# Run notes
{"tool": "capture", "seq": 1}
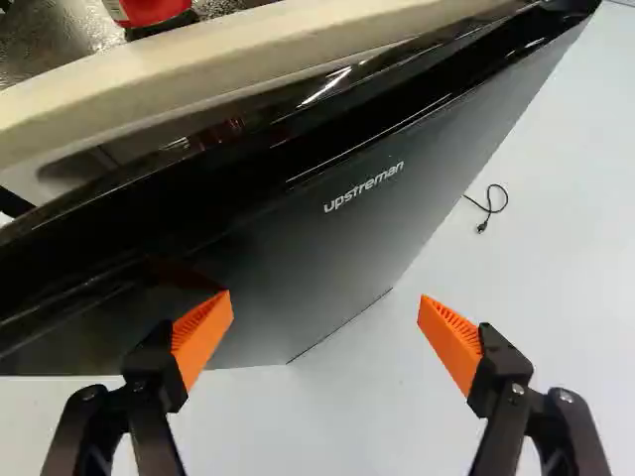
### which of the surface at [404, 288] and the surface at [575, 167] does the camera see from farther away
The surface at [575, 167]

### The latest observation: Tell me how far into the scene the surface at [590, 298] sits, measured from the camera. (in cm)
86.2 cm

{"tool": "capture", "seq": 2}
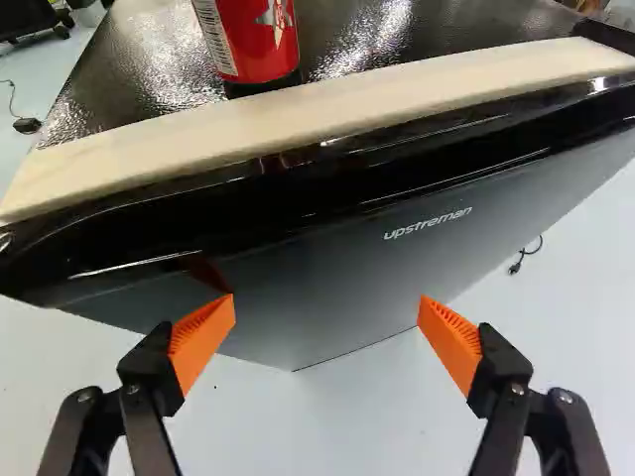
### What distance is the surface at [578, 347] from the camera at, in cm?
80.6 cm

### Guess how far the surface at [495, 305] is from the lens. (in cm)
89.2 cm

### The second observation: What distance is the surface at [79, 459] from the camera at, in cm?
7.5 cm

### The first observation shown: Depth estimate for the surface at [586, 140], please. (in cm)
118.0 cm

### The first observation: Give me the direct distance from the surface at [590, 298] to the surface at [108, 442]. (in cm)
132.4 cm

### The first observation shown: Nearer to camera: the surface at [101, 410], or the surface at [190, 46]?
The surface at [101, 410]

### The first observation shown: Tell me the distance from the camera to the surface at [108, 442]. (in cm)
10.0 cm

